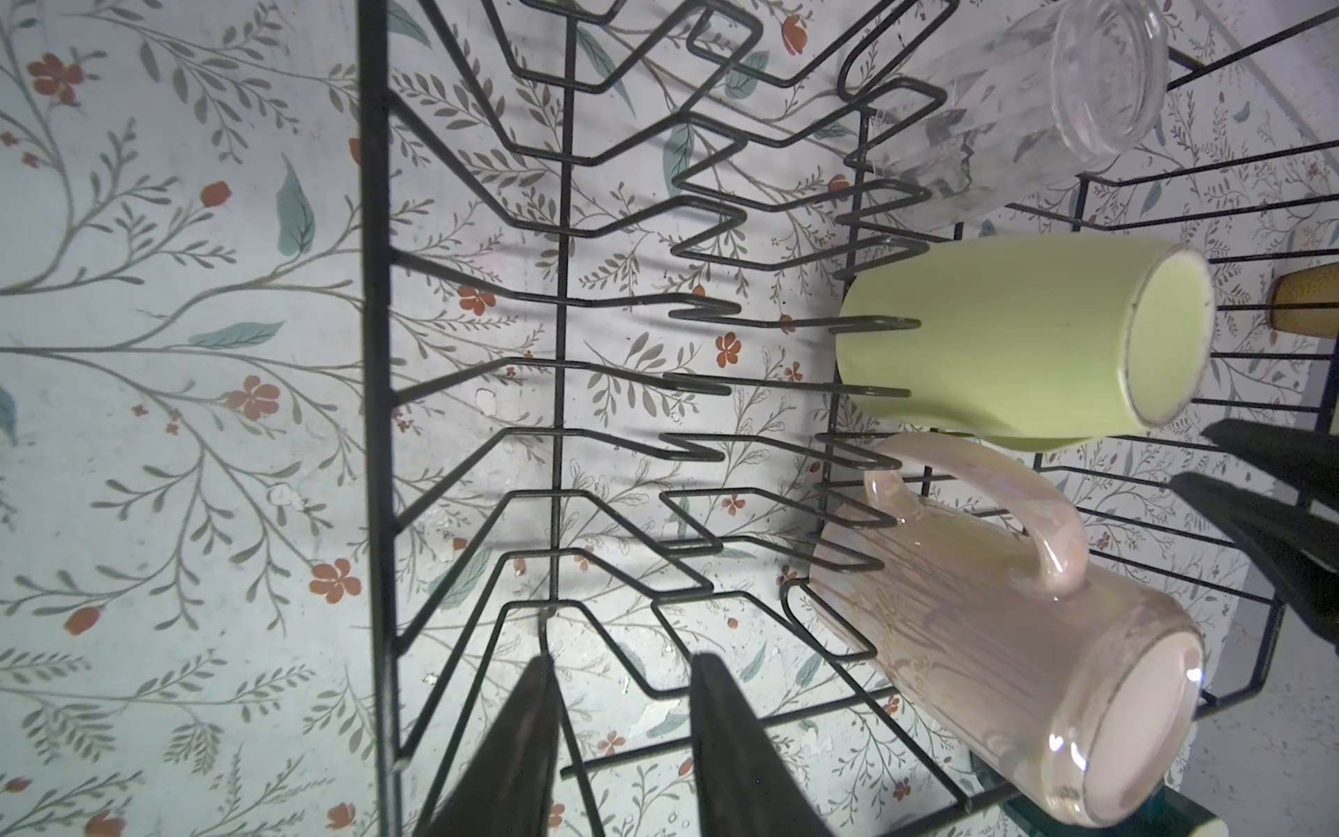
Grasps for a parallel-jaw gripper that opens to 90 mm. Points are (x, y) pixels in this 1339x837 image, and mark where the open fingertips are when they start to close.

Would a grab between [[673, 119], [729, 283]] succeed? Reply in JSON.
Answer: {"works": true}

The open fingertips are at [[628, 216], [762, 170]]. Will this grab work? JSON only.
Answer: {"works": false, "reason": "blocked"}

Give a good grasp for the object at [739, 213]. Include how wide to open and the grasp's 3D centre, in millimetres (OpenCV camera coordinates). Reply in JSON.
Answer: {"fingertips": [[677, 112], [727, 289]], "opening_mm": 77, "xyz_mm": [35, -93, 223]}

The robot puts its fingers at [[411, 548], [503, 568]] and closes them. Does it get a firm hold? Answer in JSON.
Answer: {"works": true}

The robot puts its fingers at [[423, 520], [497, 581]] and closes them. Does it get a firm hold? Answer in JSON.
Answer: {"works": true}

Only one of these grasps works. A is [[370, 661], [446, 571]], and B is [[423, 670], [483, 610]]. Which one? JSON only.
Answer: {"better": "B", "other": "misses"}

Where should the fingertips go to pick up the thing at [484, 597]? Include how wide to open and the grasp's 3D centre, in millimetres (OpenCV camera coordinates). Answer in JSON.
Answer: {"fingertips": [[417, 621], [498, 636]], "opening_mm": 36, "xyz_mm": [-76, 90, 211]}

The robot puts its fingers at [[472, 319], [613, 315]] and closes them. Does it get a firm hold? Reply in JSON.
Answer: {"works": true}

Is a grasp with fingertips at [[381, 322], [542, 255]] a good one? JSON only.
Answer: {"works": false, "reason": "finger_hits_object"}

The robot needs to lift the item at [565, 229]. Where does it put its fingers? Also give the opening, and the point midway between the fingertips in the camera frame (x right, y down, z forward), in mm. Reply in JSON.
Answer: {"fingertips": [[477, 286], [606, 289]], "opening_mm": 56, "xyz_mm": [-37, -51, 204]}

